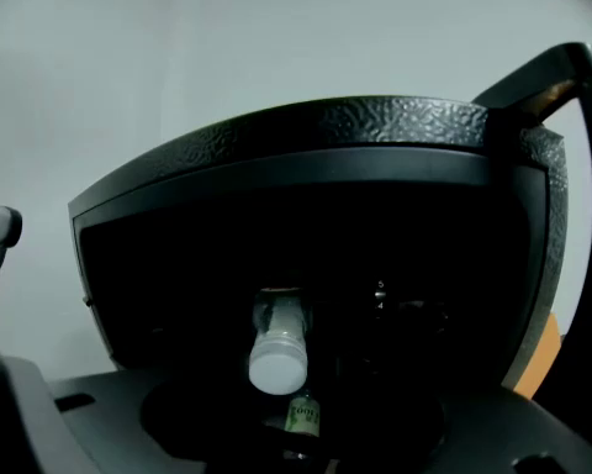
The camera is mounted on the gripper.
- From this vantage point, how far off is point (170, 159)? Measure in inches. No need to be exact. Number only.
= 3
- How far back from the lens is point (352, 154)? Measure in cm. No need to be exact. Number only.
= 6
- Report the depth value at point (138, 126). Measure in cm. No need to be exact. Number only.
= 45
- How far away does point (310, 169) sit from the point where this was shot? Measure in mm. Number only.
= 66
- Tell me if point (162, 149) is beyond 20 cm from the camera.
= No
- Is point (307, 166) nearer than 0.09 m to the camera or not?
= Yes
